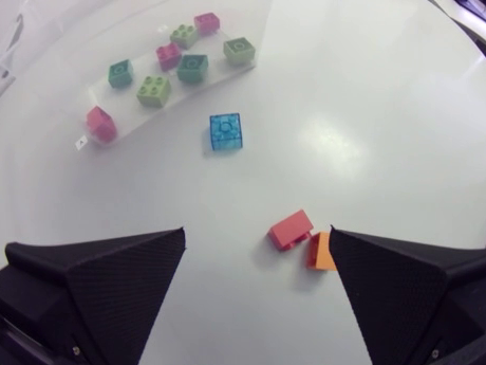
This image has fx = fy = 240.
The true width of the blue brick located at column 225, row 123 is 31 mm.
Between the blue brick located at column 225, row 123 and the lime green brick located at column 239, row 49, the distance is 91 mm.
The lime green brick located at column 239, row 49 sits 247 mm from the camera.
